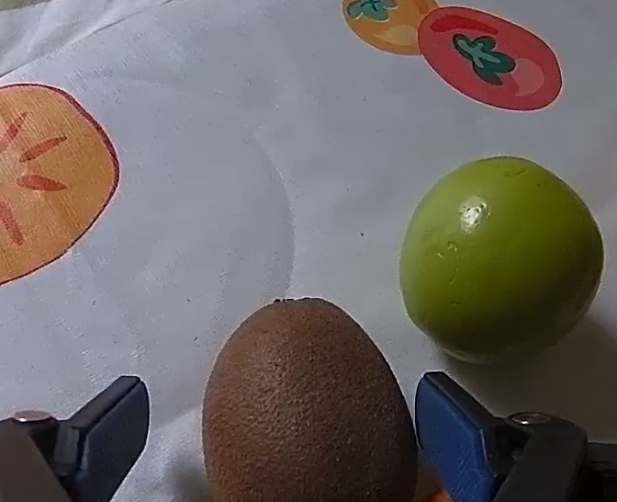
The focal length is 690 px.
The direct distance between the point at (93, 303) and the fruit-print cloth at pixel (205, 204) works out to 4.7 centimetres.
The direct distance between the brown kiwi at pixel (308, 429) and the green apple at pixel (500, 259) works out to 6.3 centimetres.
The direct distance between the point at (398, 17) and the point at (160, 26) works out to 9.7 centimetres.
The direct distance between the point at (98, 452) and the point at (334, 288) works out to 10.1 centimetres.
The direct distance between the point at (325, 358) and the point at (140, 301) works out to 6.8 centimetres.
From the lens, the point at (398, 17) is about 27.1 centimetres away.
